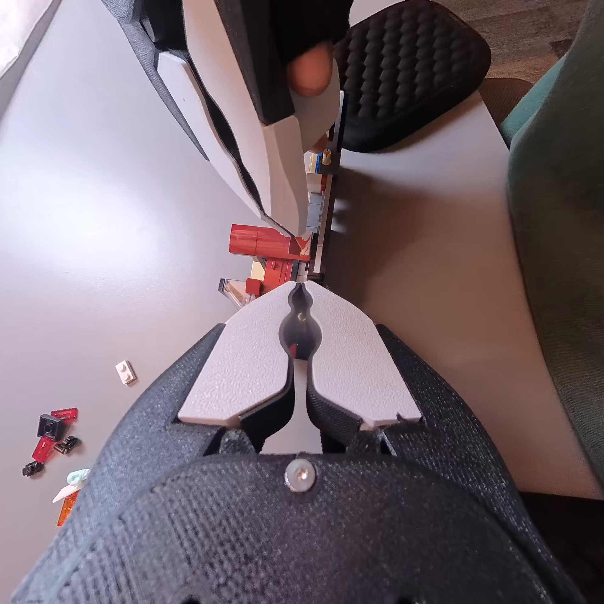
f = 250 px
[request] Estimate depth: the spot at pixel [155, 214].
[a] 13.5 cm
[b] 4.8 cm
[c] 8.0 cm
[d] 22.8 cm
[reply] d
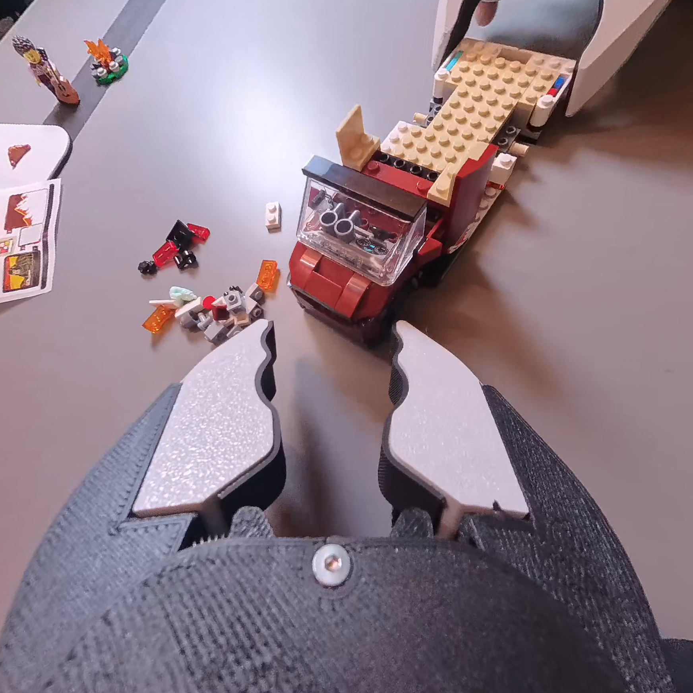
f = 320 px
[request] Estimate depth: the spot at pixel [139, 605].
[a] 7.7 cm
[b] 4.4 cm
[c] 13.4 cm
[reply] b
